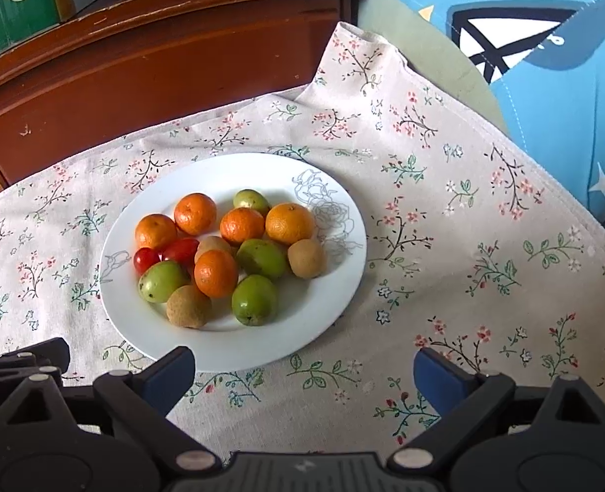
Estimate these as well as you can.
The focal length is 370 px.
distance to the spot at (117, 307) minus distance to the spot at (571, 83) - 0.08 metres
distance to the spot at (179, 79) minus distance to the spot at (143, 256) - 0.11 metres
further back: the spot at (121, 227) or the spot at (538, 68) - The spot at (121, 227)
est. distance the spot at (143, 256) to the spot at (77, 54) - 0.23 metres
